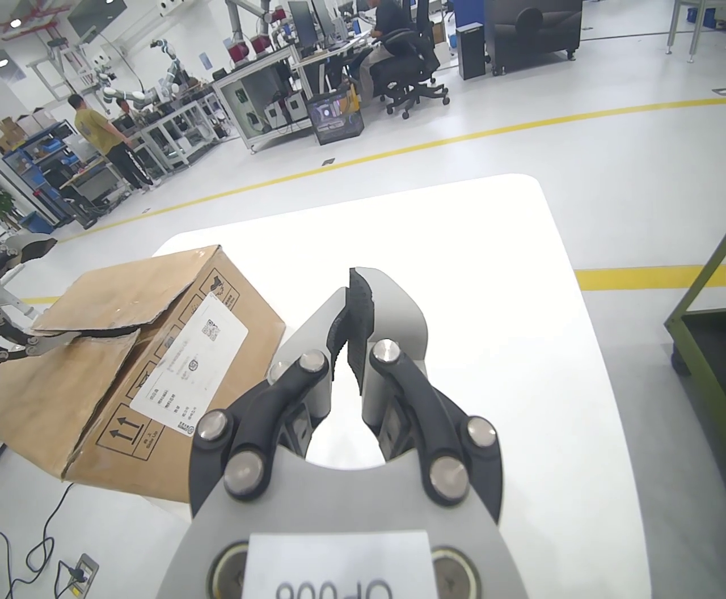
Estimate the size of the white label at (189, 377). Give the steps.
Real size ≈ 12.7 cm
Endpoints: (159, 422), (233, 314)
Apparent size = √((233 - 159)² + (422 - 314)²) = 131 px
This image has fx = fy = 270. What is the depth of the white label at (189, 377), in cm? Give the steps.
Depth = focal length × real size / apparent size = 270 × 12.7 / 131 = 26.2 cm
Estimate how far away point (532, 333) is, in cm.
28.5
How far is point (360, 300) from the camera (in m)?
0.114
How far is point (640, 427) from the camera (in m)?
0.619
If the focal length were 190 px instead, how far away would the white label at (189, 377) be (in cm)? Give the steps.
Depth = focal length × real size / apparent size = 190 × 12.7 / 131 = 18.4 cm
